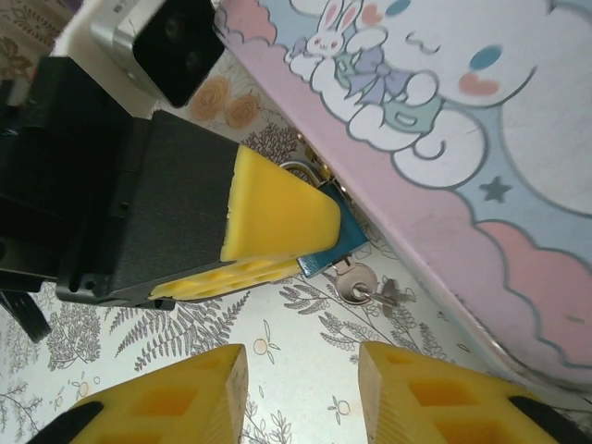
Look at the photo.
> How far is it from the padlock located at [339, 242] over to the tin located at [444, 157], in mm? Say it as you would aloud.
Forty-seven millimetres.
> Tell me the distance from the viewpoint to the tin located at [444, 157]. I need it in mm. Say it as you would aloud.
Eighty millimetres.
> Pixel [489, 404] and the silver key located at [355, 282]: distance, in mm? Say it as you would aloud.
One hundred twelve millimetres.
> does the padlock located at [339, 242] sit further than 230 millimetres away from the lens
Nope.
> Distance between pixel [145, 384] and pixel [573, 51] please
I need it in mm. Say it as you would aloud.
One hundred eleven millimetres.
